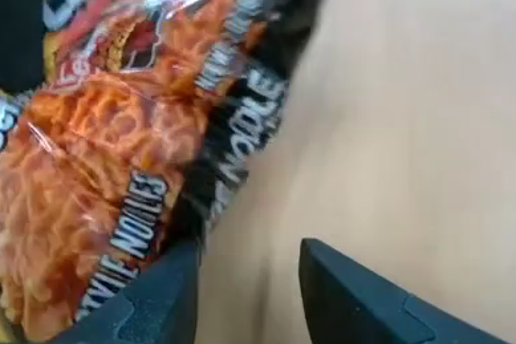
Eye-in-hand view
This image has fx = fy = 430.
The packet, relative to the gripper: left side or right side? Left.
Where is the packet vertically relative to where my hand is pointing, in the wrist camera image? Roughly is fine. Up 15 mm.
